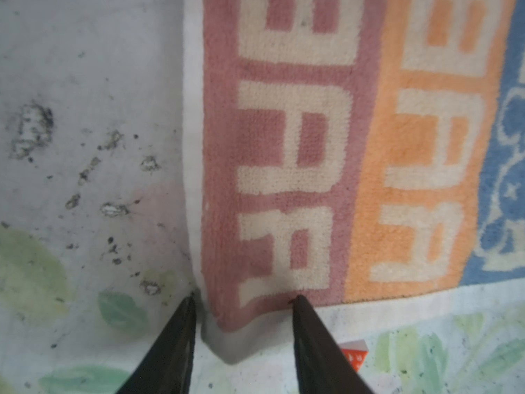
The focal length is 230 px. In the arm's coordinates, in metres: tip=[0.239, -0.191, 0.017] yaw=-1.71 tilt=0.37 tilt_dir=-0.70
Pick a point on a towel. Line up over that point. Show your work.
Towel: at (386, 126)
Spot straight below the gripper: (243, 313)
Error right in the picture ~ 0.051 m
Error up in the picture ~ 0.068 m
Picture right, in the arm's axes = (cos(yaw), sin(yaw)) = (cos(-1.71), sin(-1.71)) = (-0.139, -0.990)
Picture up, in the arm's axes = (-sin(yaw), cos(yaw)) = (0.990, -0.139)
Move = error right * picture right + error up * picture up = 0.051 * (-0.139, -0.990) + 0.068 * (0.990, -0.139) = (0.060, -0.060) m
Target = tip + move = (0.239, -0.191) + (0.060, -0.060) = (0.299, -0.251) m
Distance to move = sqrt(0.060**2 + (-0.060)**2) = 0.085 m
Lined up to begin with (within 0.02 m)? 0.085 >= 0.02, so no
